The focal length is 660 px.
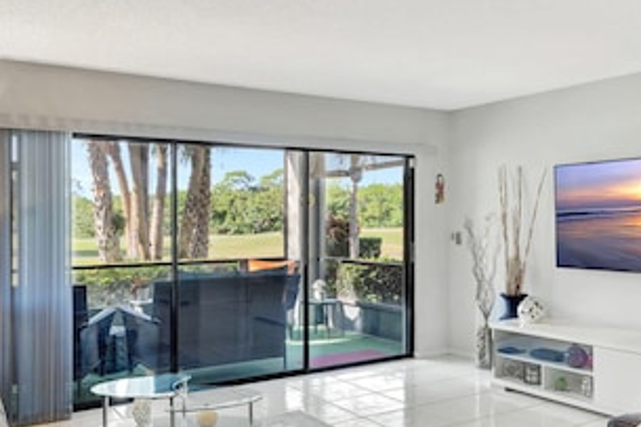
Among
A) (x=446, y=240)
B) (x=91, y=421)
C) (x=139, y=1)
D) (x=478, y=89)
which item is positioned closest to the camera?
(x=139, y=1)

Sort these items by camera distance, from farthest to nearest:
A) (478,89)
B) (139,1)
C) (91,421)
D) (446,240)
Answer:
(446,240)
(478,89)
(91,421)
(139,1)

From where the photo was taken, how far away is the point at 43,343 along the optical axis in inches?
177

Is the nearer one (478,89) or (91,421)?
(91,421)

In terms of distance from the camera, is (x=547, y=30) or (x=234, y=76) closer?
(x=547, y=30)

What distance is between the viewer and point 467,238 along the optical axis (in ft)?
21.0

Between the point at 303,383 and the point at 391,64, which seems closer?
the point at 391,64

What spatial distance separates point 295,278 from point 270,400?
1213mm

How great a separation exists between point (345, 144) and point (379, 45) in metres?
1.90

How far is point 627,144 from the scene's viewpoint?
4952 mm

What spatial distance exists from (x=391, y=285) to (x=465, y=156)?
143cm

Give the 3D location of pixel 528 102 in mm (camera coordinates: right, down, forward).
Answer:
(1804, -972, 5717)

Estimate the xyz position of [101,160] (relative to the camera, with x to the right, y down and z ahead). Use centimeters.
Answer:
(-162, -39, 487)

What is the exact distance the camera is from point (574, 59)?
4424 millimetres

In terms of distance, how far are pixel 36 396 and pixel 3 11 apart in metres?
2.52

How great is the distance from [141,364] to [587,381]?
3.30 metres

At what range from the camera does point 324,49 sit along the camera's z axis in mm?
4137

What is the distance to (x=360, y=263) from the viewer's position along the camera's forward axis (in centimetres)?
624

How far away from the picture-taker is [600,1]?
3.22m

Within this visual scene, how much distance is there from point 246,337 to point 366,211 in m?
1.63

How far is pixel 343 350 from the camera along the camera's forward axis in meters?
6.19

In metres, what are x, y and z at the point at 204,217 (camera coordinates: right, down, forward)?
(-0.92, 0.03, 5.26)

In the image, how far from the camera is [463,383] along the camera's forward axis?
17.9 feet
